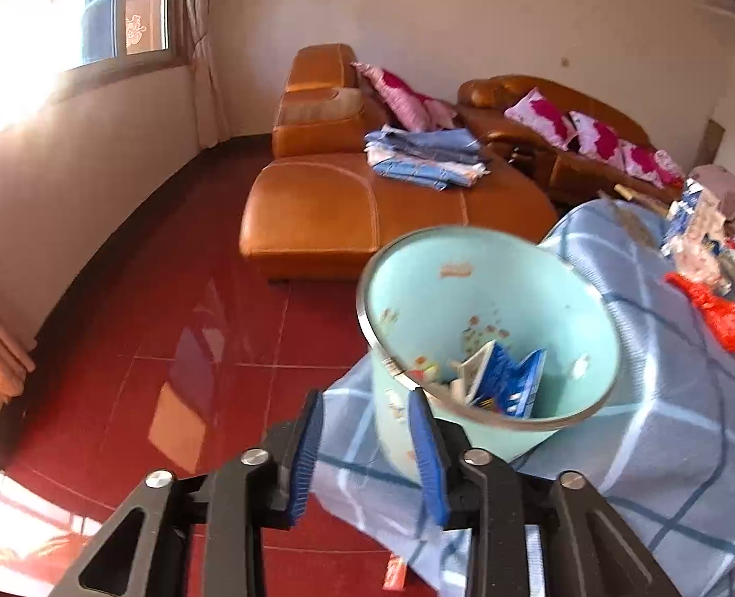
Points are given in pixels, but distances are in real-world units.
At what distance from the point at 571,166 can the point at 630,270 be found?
1.829 metres

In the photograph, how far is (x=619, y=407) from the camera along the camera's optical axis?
0.200 meters

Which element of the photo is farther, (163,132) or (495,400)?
(163,132)

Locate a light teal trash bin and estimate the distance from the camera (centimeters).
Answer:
(486, 329), 38.0 centimeters

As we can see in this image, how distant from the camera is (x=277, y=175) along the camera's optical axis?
3.022ft

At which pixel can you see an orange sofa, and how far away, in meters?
(344, 213), 0.841 meters

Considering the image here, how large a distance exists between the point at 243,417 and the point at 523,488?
803 mm

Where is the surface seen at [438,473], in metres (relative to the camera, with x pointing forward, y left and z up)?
(0.069, -0.017, -0.042)

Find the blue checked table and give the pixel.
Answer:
(680, 418)

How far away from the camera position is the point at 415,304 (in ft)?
1.132

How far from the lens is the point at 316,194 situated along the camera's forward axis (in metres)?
0.863

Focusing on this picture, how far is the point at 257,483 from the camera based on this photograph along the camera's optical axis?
0.064m

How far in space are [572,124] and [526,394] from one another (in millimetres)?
2591

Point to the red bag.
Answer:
(717, 313)

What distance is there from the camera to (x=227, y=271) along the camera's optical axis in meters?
1.166

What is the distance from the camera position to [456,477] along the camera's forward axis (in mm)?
68

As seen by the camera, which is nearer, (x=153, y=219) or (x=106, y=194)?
(x=106, y=194)

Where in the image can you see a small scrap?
[395,573]

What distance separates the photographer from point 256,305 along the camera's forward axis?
3.381 ft

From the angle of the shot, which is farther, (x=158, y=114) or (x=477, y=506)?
(x=158, y=114)

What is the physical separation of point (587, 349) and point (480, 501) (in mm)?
259

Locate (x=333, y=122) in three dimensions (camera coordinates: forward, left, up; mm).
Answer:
(1044, 119, 636)

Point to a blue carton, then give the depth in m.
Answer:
(507, 381), 0.279 m
